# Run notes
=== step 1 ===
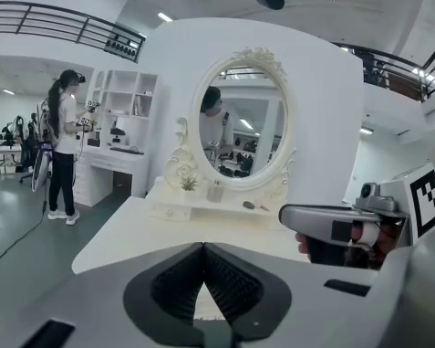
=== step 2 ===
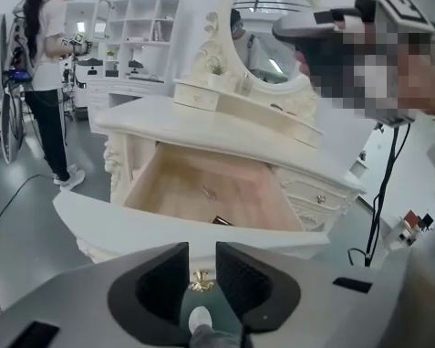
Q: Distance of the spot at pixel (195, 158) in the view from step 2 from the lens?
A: 38.9 cm
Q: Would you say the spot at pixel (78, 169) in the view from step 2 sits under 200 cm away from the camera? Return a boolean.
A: true
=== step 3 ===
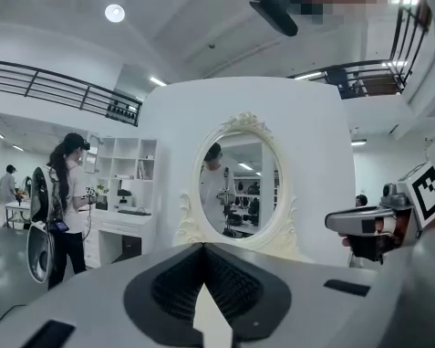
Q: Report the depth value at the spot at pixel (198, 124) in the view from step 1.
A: 55.5 cm
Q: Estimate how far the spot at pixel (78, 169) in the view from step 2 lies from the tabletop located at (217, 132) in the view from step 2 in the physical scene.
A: 148.0 cm
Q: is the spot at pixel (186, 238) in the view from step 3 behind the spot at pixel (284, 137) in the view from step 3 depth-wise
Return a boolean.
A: false
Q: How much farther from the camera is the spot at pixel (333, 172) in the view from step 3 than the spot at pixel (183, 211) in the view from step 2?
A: 52.0 cm
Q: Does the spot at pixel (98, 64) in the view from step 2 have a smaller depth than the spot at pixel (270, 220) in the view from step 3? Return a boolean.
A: false
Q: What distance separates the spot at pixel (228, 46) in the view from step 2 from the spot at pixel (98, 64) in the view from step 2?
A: 246.0 cm
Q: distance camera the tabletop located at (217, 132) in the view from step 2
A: 33.9 cm
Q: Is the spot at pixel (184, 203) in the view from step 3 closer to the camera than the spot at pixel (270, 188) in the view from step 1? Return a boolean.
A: true
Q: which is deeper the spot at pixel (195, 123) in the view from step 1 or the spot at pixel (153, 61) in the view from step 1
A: the spot at pixel (153, 61) in the view from step 1
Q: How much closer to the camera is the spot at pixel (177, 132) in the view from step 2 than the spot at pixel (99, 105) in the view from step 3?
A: 227.8 cm
